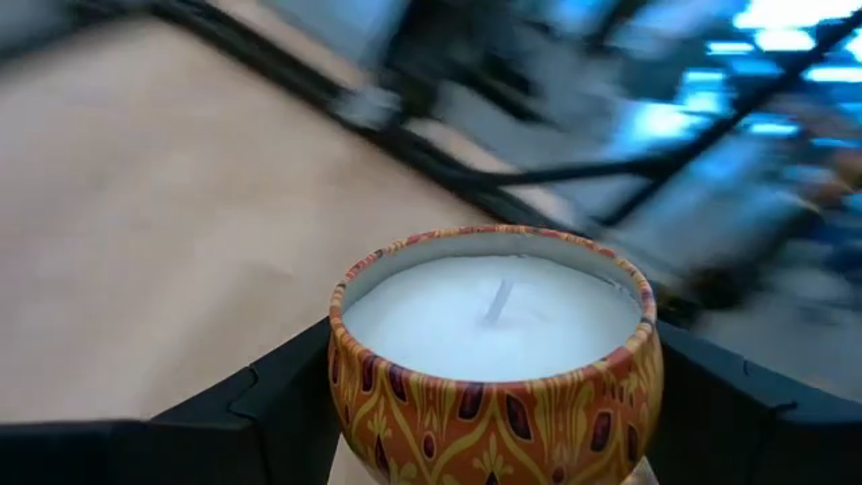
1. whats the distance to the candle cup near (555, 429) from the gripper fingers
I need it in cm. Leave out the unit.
5.1
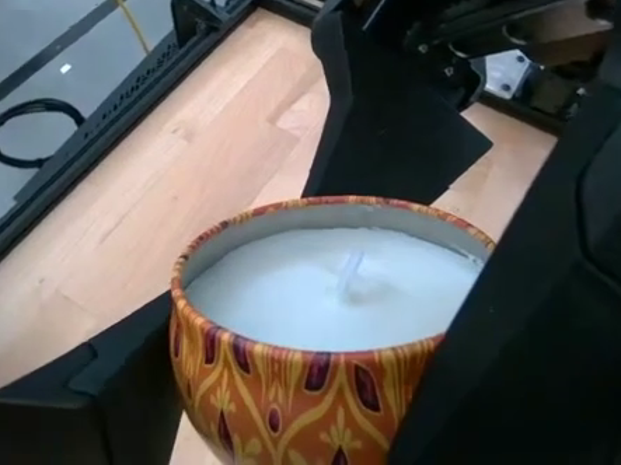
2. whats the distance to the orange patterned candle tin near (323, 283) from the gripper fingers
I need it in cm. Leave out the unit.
2.6
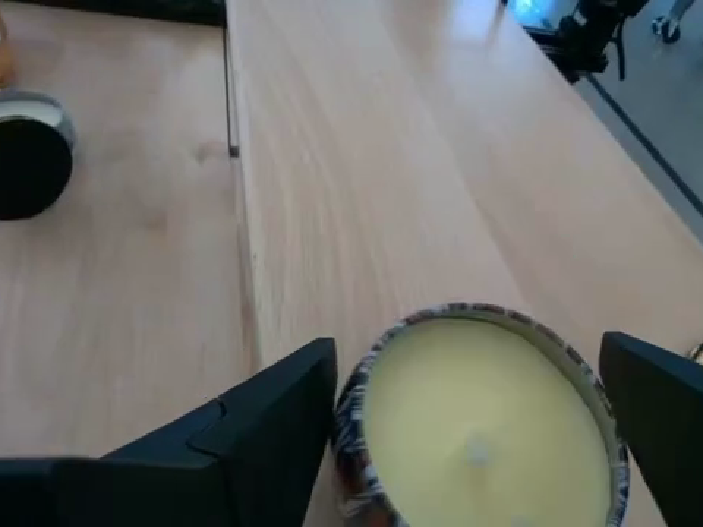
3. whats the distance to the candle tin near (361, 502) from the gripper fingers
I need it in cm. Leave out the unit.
4.1
